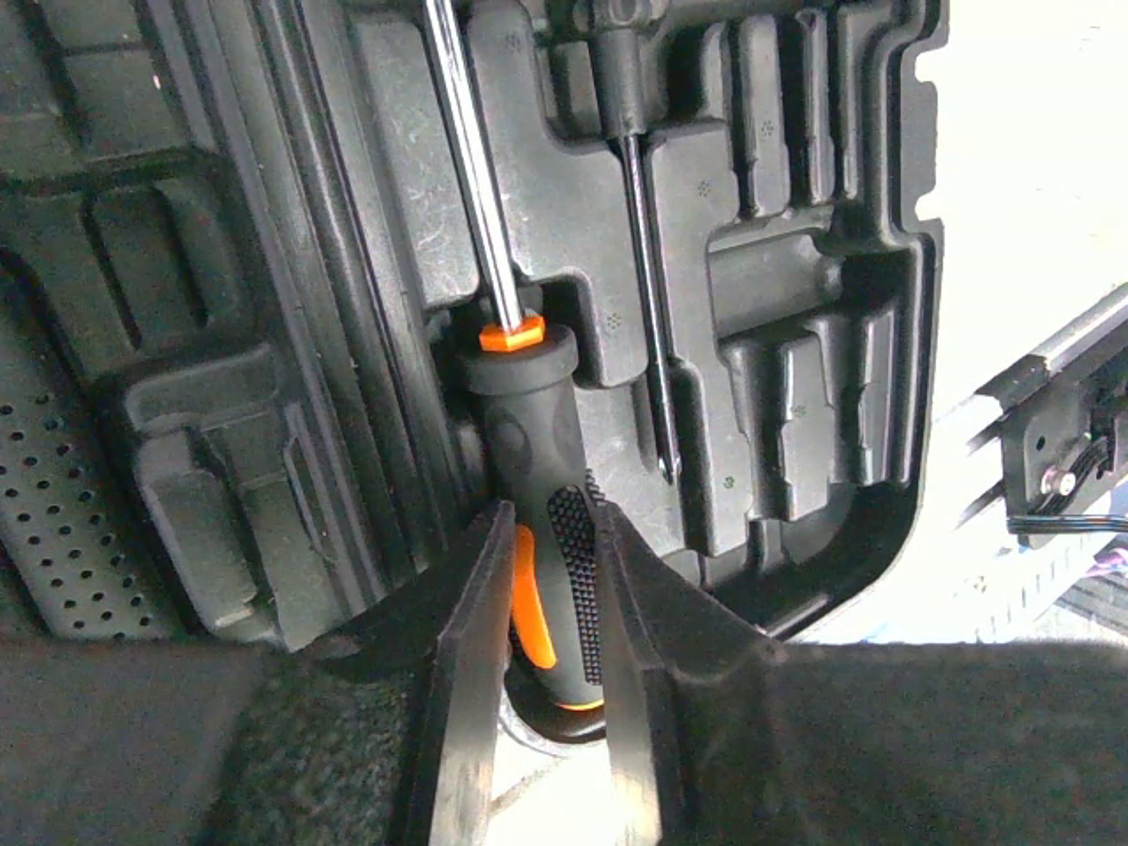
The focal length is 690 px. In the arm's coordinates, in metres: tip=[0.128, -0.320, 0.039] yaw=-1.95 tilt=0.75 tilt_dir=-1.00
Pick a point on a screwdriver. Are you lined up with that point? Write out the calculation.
Screwdriver: at (519, 378)
Where the gripper would land if lowered straight down: (551, 518)
Offset right in the image ≈ -0.009 m
Offset up in the image ≈ 0.033 m
Image right, in the arm's axes = (cos(yaw), sin(yaw)) = (cos(-1.95), sin(-1.95)) = (-0.370, -0.929)
Image up, in the arm's axes = (-sin(yaw), cos(yaw)) = (0.929, -0.370)
Move = offset right · image right + offset up · image up = -0.009 · (-0.370, -0.929) + 0.033 · (0.929, -0.370) = (0.034, -0.004) m
Goal = tip + move = (0.128, -0.320) + (0.034, -0.004) = (0.162, -0.324) m
Length of the move = √(0.034² + (-0.004)²) = 0.034 m
Lined up (within 0.02 m)? 0.034 ≥ 0.02, so no
